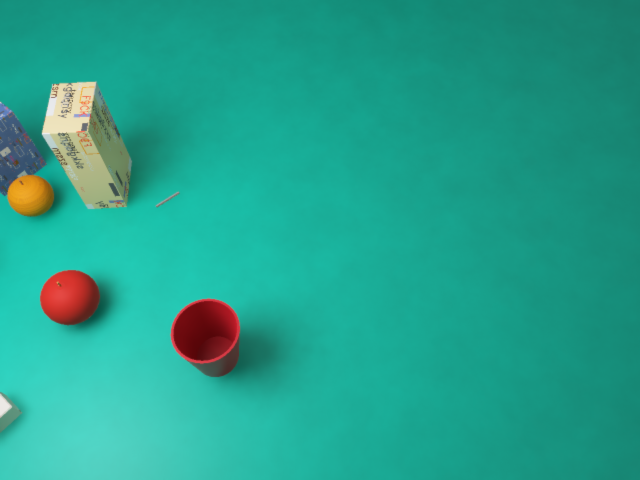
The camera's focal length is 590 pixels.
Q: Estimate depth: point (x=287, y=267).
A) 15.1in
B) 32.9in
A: B
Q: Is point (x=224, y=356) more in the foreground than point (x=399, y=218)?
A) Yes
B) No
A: A
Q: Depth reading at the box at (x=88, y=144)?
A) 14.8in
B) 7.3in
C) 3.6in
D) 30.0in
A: D
